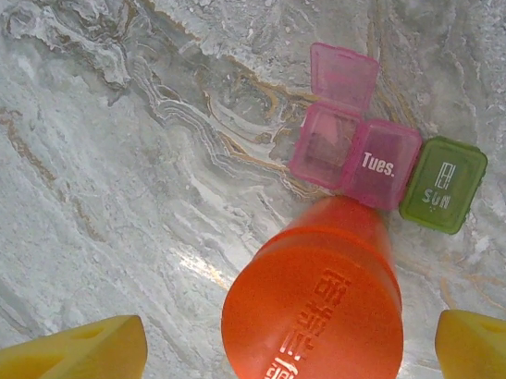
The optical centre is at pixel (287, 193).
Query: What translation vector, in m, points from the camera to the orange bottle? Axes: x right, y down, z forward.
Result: (0.008, 0.040, 0.106)
